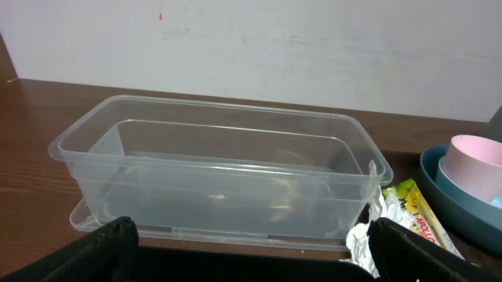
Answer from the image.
The pink cup lies ahead of the gripper tips, along the gripper axis, by 18.8 centimetres.
The white tissue lies ahead of the gripper tips, along the gripper axis, by 14.2 centimetres.
The blue plate located at (469, 225) lies ahead of the gripper tips, along the gripper axis, by 14.5 centimetres.
